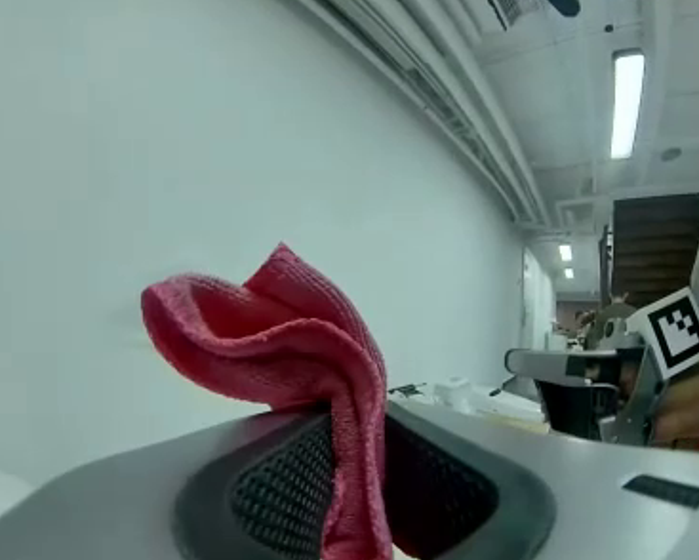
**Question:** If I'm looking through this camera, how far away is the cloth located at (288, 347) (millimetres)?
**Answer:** approximately 94mm

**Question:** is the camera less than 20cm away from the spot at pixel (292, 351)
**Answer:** yes

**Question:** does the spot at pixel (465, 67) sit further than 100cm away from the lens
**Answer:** yes

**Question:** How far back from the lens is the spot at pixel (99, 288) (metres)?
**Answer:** approximately 0.610m

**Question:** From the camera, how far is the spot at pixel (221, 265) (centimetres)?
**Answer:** approximately 85.5cm

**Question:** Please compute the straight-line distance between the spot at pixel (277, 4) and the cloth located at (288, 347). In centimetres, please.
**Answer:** approximately 148.0cm

